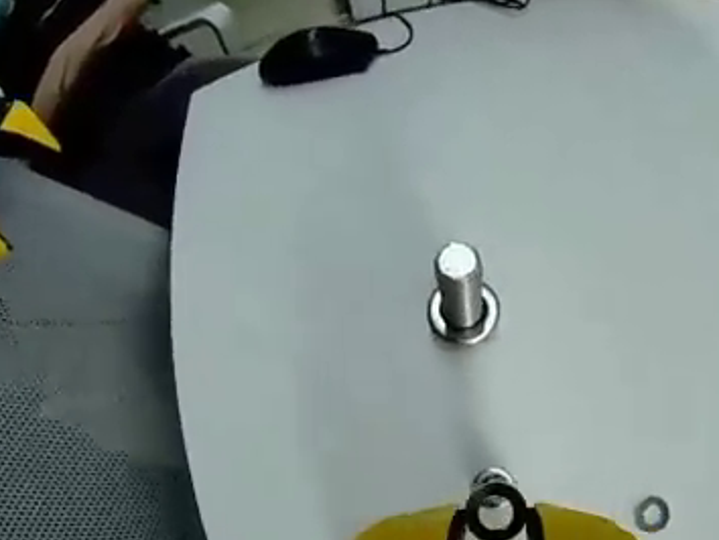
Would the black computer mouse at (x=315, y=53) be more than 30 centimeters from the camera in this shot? yes
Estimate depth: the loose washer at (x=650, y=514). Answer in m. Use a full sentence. The loose washer at (x=650, y=514) is at a depth of 0.152 meters.
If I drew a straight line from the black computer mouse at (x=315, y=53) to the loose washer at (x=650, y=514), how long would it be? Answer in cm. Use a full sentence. The segment joining the black computer mouse at (x=315, y=53) and the loose washer at (x=650, y=514) has a length of 42.3 centimeters.
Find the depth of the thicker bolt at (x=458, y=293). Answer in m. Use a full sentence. The distance from the camera to the thicker bolt at (x=458, y=293) is 0.176 meters.
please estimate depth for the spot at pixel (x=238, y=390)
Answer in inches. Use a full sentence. The distance between the lens and the spot at pixel (x=238, y=390) is 9.6 inches.
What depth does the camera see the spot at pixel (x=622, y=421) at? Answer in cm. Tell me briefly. The spot at pixel (x=622, y=421) sits 17.9 centimeters from the camera.
